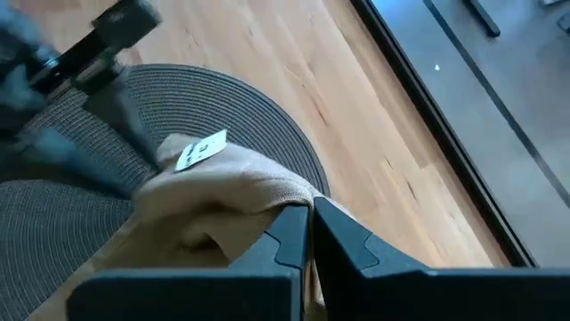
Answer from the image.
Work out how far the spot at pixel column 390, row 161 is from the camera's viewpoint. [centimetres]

around 41.4 centimetres

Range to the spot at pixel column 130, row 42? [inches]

around 6.4 inches

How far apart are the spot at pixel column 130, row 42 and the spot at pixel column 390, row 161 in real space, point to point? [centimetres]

around 35.4 centimetres

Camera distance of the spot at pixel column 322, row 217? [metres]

around 0.085 metres

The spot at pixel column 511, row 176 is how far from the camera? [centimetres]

around 171.9 centimetres

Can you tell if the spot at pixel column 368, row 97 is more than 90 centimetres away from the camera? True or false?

false

